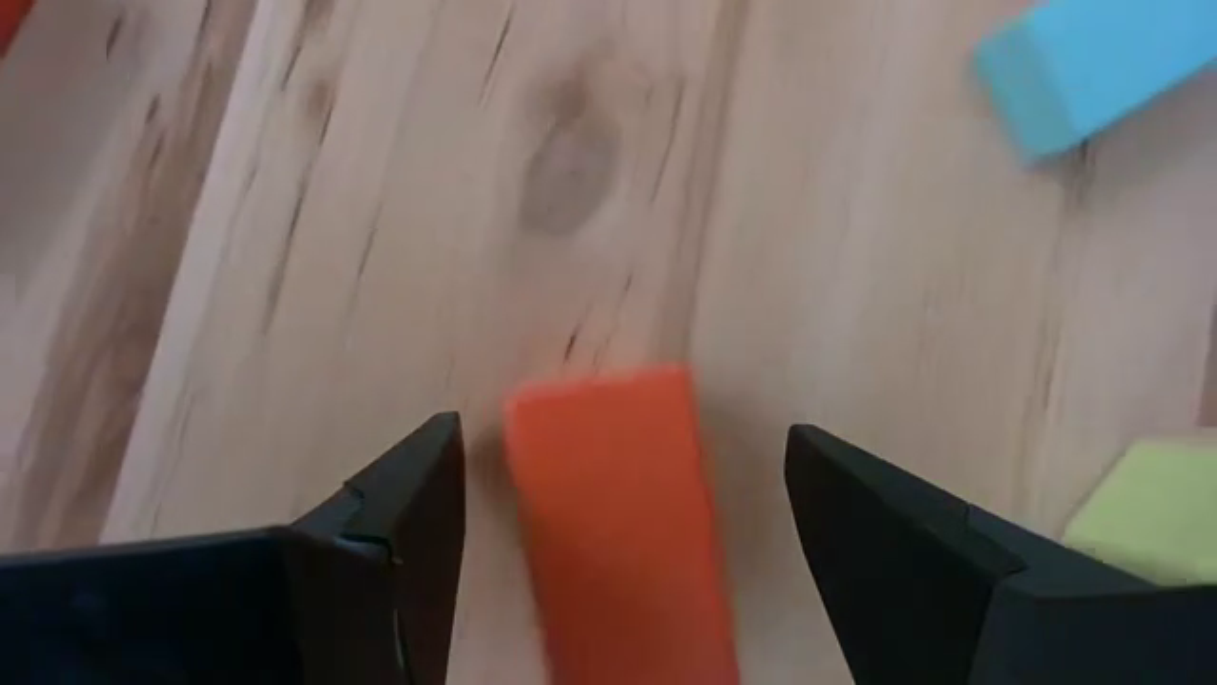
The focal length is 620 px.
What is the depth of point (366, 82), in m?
0.12
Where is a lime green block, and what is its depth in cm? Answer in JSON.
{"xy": [1151, 514], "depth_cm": 11.7}
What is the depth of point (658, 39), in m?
0.13
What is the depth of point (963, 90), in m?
0.13
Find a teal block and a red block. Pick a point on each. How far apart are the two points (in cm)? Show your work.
Teal block: at (1103, 67), depth ≈ 12.2 cm
Red block: at (618, 524), depth ≈ 9.5 cm
Difference in the image plane ≈ 12.9 cm
Depth difference = 12.2 - 9.5 = 2.7 cm
Total distance = √(difference in the image plane² + depth difference²) = √(12.9² + 2.7²) = 13.2 cm
